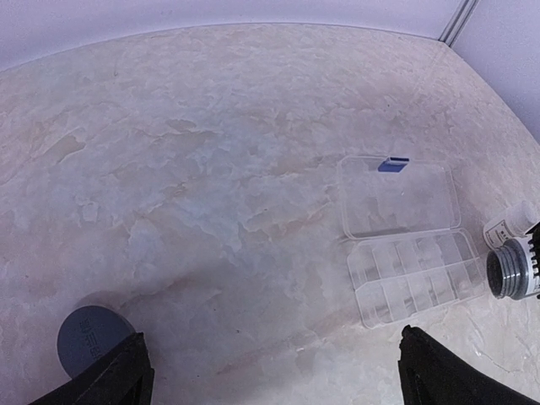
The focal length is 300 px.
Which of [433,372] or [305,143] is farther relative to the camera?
[305,143]

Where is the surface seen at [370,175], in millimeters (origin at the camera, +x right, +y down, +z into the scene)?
(95, -26, 271)

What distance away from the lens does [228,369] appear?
16.4cm

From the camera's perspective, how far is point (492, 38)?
1.686 ft

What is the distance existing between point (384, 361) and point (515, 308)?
18.0cm

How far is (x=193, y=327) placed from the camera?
17.3 centimetres

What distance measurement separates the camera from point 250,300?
0.190 metres

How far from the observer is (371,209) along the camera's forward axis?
250 mm

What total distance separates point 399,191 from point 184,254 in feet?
0.662

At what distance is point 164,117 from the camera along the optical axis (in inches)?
10.26

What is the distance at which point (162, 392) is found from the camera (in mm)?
147

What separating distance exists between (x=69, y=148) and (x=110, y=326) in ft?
0.546

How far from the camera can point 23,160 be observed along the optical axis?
206mm

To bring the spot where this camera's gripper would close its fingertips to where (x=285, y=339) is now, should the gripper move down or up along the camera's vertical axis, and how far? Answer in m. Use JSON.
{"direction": "down", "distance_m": 0.038}

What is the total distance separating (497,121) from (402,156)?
1.023 feet

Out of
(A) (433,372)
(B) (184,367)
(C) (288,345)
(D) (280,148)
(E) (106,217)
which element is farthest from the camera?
(D) (280,148)

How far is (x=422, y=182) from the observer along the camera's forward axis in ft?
0.927

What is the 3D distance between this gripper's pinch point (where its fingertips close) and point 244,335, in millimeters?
91

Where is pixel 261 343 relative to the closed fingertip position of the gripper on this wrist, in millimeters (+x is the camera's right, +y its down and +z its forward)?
(-7, 39, 82)

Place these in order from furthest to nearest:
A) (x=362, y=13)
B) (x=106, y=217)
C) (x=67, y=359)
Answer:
1. (x=362, y=13)
2. (x=106, y=217)
3. (x=67, y=359)

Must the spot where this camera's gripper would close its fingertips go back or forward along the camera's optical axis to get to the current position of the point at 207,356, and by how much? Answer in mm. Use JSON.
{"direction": "forward", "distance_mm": 71}

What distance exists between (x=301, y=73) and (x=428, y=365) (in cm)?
33.8

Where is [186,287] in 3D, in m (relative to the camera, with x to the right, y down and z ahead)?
(-0.055, 0.056, 0.187)

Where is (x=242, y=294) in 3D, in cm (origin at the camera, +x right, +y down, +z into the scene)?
(-1.9, 6.1, 19.1)

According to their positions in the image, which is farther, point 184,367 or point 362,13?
point 362,13

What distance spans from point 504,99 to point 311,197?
0.666 meters
